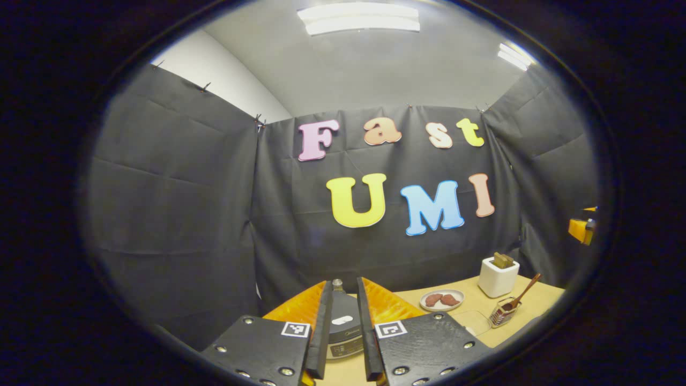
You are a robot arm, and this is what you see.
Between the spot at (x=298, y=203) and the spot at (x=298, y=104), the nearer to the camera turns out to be the spot at (x=298, y=203).
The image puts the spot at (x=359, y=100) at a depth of 101.7 inches.
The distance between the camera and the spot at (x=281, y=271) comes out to 36.7 inches.
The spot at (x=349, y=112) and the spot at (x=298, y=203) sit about 34.7 inches from each other.
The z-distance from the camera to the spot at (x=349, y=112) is 47.8 inches.
